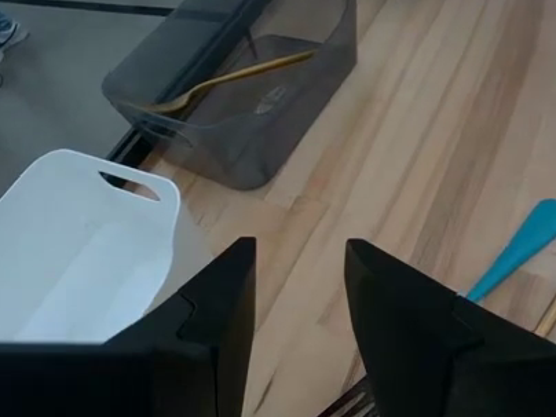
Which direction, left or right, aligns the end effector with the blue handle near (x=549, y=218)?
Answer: Right.
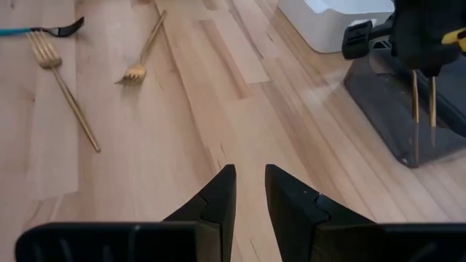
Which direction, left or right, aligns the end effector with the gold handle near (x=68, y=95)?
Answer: Left.
